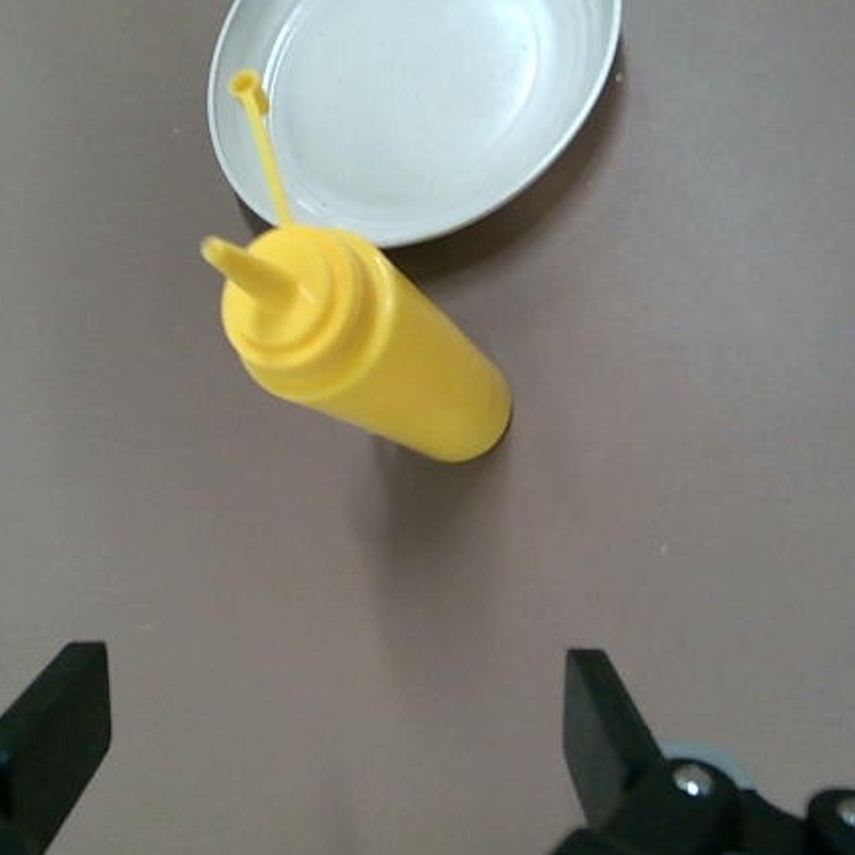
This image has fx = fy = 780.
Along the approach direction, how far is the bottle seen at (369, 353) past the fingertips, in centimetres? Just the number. 4.3
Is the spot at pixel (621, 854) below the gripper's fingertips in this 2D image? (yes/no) Yes.
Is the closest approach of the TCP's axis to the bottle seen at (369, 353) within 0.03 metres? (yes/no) No.
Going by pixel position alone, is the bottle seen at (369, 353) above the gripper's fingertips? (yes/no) Yes.
